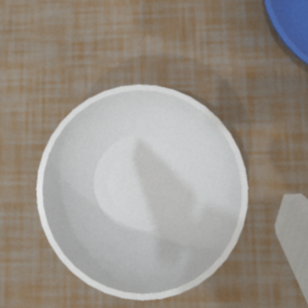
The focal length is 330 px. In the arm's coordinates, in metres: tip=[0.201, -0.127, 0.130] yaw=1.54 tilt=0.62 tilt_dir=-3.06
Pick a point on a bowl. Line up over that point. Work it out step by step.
Bowl: pixel (143, 192)
Going straight down, the gripper lands at: (135, 175)
Offset right in the picture ≈ 0.004 m
Offset up in the picture ≈ -0.010 m
Picture right, in the arm's axes = (cos(yaw), sin(yaw)) = (cos(1.54), sin(1.54)) = (0.031, 1.000)
Picture up, in the arm's axes = (-sin(yaw), cos(yaw)) = (-1.000, 0.031)
Move = offset right * picture right + offset up * picture up = 0.004 * (0.031, 1.000) + (-0.010) * (-1.000, 0.031) = (0.010, 0.004) m
New position = tip + move = (0.201, -0.127) + (0.010, 0.004) = (0.211, -0.123) m
Distance to move = sqrt(0.010^2 + 0.004^2) = 0.011 m
Lined up already (within 0.02 m)? 0.011 < 0.02, so yes
